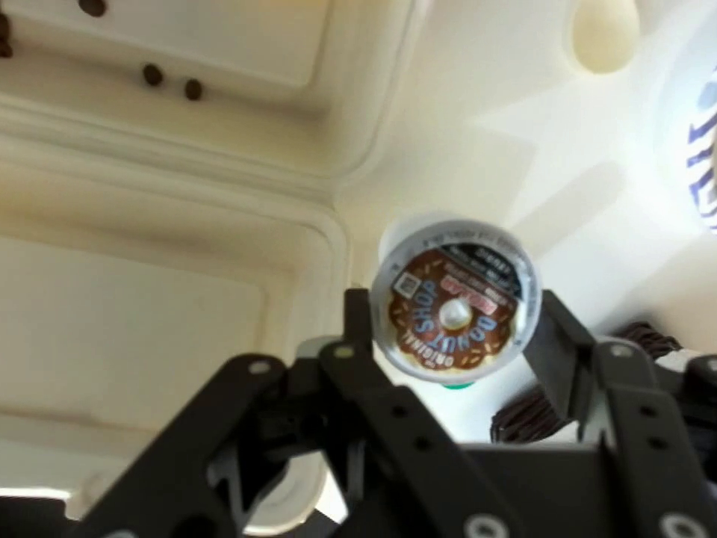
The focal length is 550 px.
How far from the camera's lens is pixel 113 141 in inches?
9.58

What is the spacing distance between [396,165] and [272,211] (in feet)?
0.274

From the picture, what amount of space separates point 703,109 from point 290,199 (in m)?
0.209

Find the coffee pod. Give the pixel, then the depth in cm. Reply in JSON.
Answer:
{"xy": [455, 300], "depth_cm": 15.7}

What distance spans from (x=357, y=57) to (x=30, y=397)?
213 millimetres

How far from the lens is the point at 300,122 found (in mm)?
284

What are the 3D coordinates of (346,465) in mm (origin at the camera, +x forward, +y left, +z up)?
(108, 2, -39)

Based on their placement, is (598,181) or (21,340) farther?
(598,181)

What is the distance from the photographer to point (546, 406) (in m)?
0.349

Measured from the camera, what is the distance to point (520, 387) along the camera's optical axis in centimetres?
37.9

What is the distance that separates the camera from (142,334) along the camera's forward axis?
243 mm

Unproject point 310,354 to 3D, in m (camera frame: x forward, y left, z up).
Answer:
(0.132, 0.012, -0.021)

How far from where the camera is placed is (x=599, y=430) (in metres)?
0.105

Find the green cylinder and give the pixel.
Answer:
(458,386)

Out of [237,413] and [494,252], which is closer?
[237,413]

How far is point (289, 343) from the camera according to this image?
0.839 ft

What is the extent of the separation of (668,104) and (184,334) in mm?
282

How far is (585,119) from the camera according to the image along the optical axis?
0.306 m

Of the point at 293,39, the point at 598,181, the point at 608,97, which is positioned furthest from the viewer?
the point at 598,181
